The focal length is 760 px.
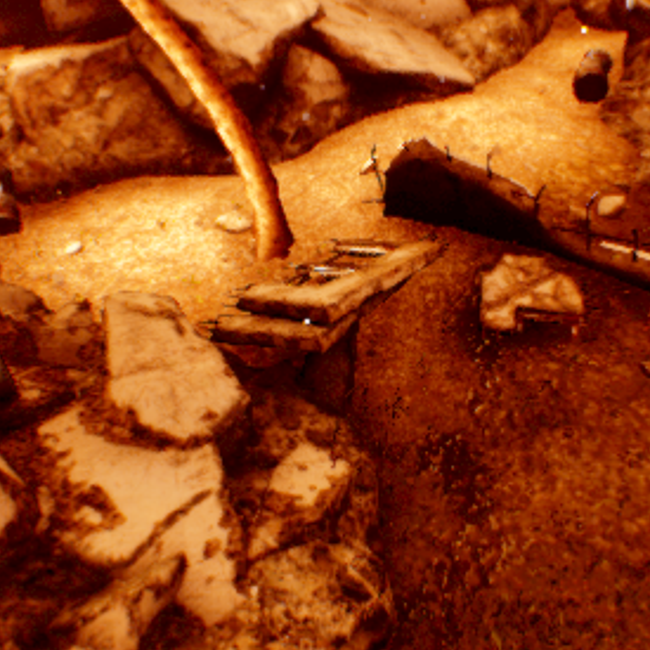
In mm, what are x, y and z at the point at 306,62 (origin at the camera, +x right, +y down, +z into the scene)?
(-237, -3898, 11217)

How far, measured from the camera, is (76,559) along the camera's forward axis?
248 inches

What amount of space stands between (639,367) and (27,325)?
6.60 metres

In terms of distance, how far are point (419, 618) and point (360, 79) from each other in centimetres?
802

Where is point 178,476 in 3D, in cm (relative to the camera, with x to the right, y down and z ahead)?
(-121, 128, 656)

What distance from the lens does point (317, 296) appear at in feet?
23.8

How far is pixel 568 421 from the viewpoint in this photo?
745cm

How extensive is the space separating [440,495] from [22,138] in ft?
26.6

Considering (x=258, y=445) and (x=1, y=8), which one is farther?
(x=1, y=8)

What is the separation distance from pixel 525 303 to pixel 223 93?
13.1ft

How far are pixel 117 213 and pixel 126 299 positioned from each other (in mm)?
3959

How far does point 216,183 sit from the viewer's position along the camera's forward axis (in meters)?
10.9

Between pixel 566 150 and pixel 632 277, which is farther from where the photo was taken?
pixel 566 150

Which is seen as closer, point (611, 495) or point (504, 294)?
point (611, 495)

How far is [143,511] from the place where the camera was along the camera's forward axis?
6.40m

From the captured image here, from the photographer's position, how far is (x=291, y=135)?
11141mm

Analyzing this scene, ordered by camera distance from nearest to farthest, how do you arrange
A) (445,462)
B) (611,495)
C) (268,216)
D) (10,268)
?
1. (611,495)
2. (445,462)
3. (268,216)
4. (10,268)

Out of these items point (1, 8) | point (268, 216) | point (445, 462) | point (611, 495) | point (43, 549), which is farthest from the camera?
point (1, 8)

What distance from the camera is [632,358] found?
7.92 m

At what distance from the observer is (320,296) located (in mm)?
7236

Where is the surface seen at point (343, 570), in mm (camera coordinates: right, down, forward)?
(188, 2097, 6509)

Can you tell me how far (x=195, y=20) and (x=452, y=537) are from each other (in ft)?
26.3

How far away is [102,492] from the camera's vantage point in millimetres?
6560
